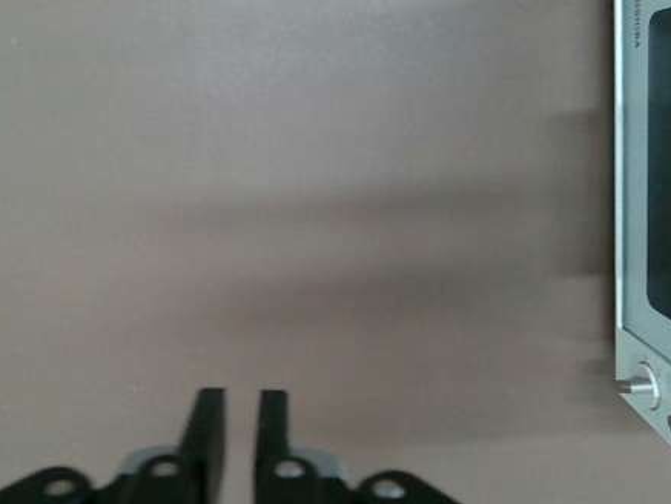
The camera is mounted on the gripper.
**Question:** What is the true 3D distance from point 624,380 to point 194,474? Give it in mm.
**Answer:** 484 mm

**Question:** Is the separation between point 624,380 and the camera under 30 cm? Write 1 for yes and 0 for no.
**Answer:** 0

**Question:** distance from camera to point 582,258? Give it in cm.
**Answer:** 55.5 cm

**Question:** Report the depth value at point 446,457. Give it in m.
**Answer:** 0.602 m

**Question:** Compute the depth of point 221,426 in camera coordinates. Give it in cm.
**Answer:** 16.5 cm

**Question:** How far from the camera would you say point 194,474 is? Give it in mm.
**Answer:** 116 mm

